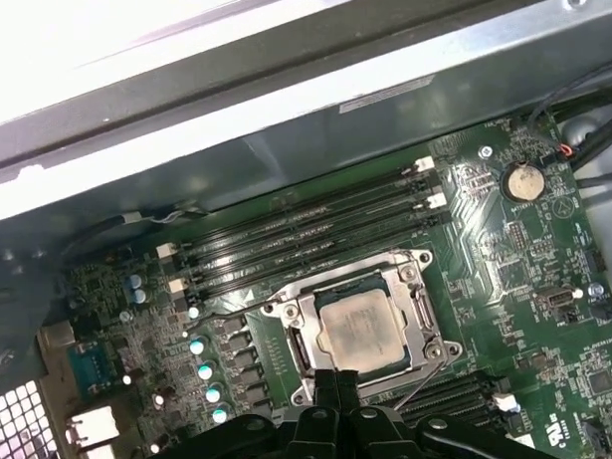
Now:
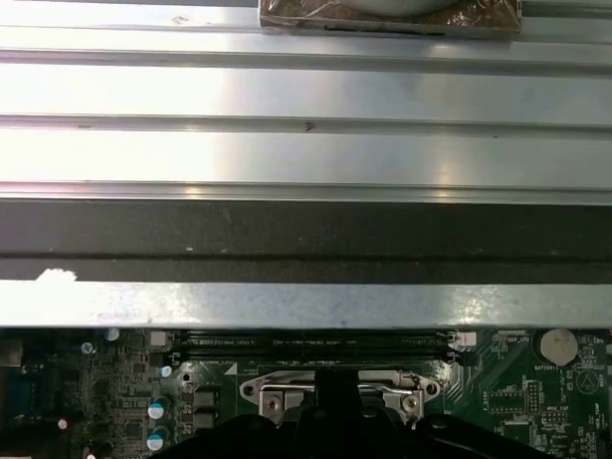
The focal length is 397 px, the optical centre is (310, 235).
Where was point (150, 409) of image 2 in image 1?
[192, 347]
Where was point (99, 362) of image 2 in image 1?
[138, 325]
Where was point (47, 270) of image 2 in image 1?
[21, 170]
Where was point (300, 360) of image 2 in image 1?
[302, 269]
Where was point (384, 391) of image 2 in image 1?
[382, 271]
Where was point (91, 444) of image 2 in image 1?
[156, 391]
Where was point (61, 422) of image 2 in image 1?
[125, 378]
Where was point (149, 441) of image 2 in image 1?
[201, 373]
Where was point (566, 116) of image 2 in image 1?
out of view
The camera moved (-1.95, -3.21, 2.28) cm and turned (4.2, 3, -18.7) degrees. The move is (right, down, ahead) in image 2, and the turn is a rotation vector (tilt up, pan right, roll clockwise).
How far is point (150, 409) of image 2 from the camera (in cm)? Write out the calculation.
In image 1: (192, 347)
Lens distortion: small
Without the rotation = (192, 347) rotated by (-4.2, -3, 18.7) degrees = (131, 332)
Shift in y = 332 - 409 = -77 px
Pixels from centre = 332 - 235 = 97 px
Depth = (focal length * move down - pixels from centre * move ahead) / shift = (397 * (-3.21) - 97 * 2.28) / (-77) = (-1274.37 - 221.16) / (-77) = -1495.53 / (-77) = 19.4 cm
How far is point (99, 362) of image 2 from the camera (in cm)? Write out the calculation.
In image 1: (138, 325)
Lens distortion: small
Without the rotation = (138, 325) rotated by (-4.2, -3, 18.7) degrees = (85, 292)
Shift in y = 292 - 362 = -70 px
Pixels from centre = 292 - 235 = 57 px
Depth = (focal length * move down - pixels from centre * move ahead) / shift = (397 * (-3.21) - 57 * 2.28) / (-70) = (-1274.37 - 129.96) / (-70) = -1404.33 / (-70) = 20.1 cm
